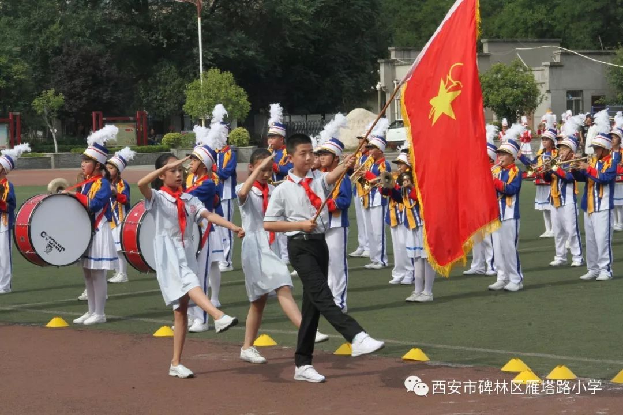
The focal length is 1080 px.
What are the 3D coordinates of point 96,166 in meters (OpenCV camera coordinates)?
(-2.27, -0.43, 11.35)

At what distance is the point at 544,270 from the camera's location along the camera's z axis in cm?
1462

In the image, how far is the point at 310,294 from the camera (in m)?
7.95

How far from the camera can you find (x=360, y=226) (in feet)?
55.4

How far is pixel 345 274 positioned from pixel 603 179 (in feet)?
13.3

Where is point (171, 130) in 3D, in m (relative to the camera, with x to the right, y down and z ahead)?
(-7.76, -4.27, 59.75)

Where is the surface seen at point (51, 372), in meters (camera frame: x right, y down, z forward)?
(-2.09, 1.32, 8.64)

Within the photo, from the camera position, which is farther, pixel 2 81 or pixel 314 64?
pixel 314 64

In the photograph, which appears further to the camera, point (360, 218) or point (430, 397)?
point (360, 218)

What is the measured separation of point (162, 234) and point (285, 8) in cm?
4866

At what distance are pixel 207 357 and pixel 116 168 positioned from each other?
4938 mm

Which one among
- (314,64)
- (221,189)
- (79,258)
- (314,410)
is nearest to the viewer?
(314,410)

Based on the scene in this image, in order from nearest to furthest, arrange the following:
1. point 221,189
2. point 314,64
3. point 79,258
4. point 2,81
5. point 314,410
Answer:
point 314,410
point 79,258
point 221,189
point 2,81
point 314,64

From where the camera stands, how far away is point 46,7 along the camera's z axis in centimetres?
5444

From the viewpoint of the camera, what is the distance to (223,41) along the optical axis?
2169 inches

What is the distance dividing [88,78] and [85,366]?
45.2 m

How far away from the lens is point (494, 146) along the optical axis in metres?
13.2

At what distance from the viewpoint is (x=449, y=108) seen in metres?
7.98

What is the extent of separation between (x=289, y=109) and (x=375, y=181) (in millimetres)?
50788

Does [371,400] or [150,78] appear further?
[150,78]

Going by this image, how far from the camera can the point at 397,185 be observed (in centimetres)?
1236

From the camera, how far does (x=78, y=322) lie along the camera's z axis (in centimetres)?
1106

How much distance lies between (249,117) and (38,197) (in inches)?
2044
